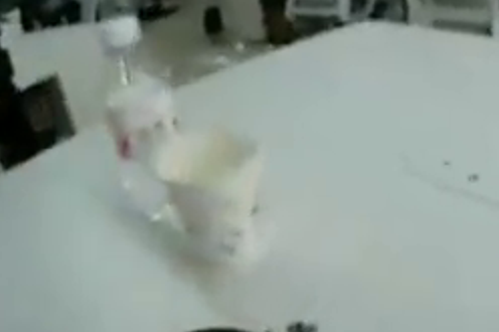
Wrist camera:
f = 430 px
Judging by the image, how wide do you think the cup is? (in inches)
~2.3 inches.
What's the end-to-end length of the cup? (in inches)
~3.6 inches.
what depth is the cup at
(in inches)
~10.6 inches.
